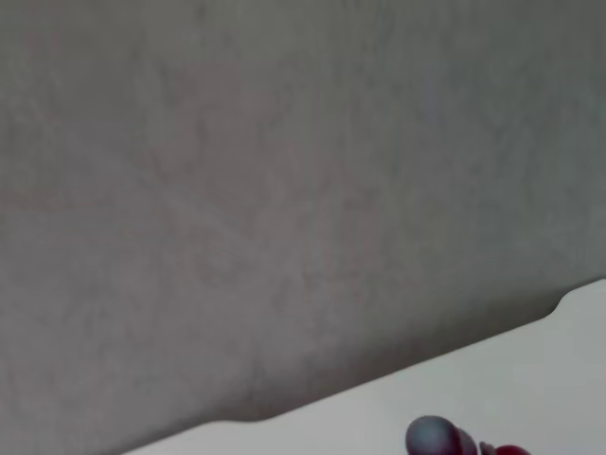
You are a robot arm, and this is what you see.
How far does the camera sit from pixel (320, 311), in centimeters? About 50.3 cm
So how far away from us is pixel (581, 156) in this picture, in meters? About 0.546 m
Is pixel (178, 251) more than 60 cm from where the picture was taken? Nope
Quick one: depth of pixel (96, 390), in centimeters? About 45.6 cm
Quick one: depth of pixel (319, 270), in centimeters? About 48.7 cm
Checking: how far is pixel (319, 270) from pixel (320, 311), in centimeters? About 4.0 cm
